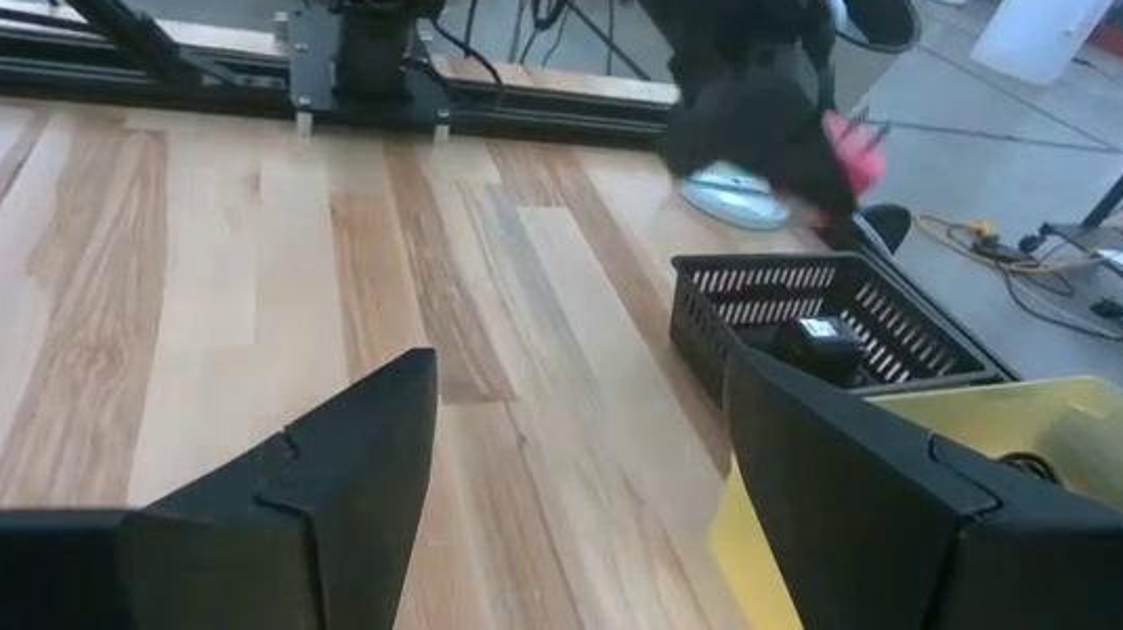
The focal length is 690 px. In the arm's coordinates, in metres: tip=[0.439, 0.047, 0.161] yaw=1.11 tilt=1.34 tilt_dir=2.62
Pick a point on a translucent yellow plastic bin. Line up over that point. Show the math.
Translucent yellow plastic bin: pixel (1115, 452)
Spot straight below the gripper: below the image
Gap right in the image ≈ 0.348 m
Gap up in the image ≈ 0.160 m
Image right, in the arm's axes = (cos(yaw), sin(yaw)) = (cos(1.11), sin(1.11)) = (0.445, 0.896)
Image up, in the arm's axes = (-sin(yaw), cos(yaw)) = (-0.896, 0.445)
Move = gap right × image right + gap up × image up = 0.348 × (0.445, 0.896) + 0.160 × (-0.896, 0.445) = (0.011, 0.383) m
New position = tip + move = (0.439, 0.047) + (0.011, 0.383) = (0.450, 0.430) m
Distance to move = √(0.011² + 0.383²) = 0.383 m
Lined up already (within 0.02 m)? 0.383 ≥ 0.02, so no
